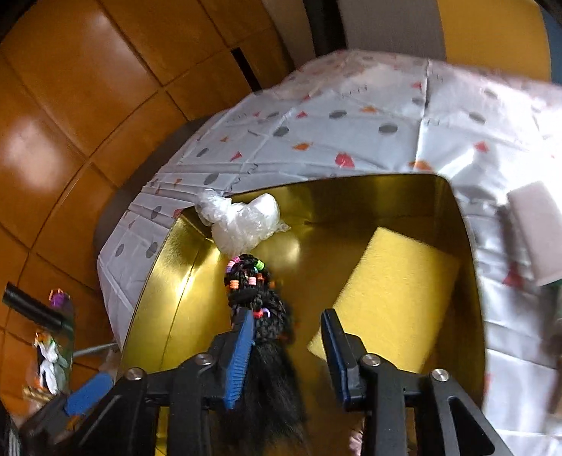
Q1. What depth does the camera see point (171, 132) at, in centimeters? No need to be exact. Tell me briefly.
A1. Looking through the camera, point (171, 132) is about 80 cm away.

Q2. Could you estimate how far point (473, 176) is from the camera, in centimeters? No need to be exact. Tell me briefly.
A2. The camera sees point (473, 176) at a depth of 19 cm.

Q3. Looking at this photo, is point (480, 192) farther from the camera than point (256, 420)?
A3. Yes

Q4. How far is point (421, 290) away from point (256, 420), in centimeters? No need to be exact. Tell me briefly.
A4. Measured in 3D, the distance from point (421, 290) to point (256, 420) is 14 cm.

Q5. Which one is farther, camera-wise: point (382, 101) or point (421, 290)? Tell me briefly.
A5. Of point (382, 101) and point (421, 290), the one sitting further away is point (382, 101).

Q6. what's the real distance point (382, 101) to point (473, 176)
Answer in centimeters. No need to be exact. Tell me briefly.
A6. The real-world distance between point (382, 101) and point (473, 176) is approximately 21 cm.

